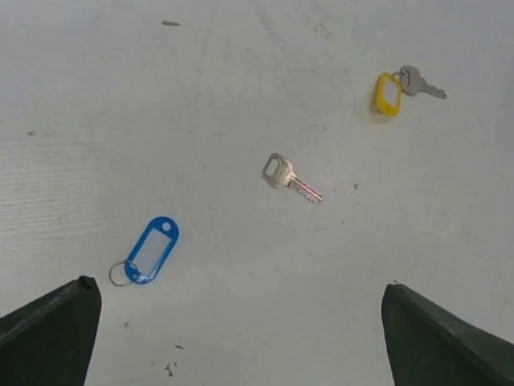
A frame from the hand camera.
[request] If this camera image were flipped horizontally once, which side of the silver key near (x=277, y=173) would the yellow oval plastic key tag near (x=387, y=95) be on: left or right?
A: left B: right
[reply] A
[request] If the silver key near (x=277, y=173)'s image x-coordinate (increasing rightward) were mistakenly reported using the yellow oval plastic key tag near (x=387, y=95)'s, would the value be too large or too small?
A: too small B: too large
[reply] B
